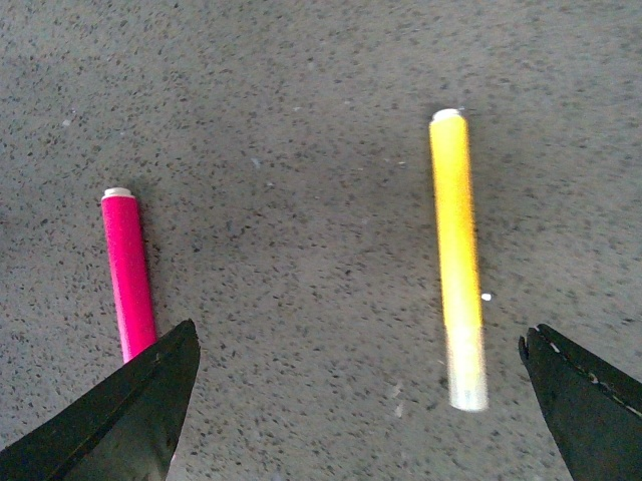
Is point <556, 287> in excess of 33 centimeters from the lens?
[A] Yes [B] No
[B]

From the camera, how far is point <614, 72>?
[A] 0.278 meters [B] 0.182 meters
[B]

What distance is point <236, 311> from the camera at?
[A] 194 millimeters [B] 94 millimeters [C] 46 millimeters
[A]

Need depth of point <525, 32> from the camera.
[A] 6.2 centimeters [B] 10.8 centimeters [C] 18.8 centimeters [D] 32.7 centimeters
[C]

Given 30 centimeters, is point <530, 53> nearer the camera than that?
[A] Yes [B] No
[A]

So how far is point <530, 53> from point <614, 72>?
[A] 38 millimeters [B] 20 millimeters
[A]

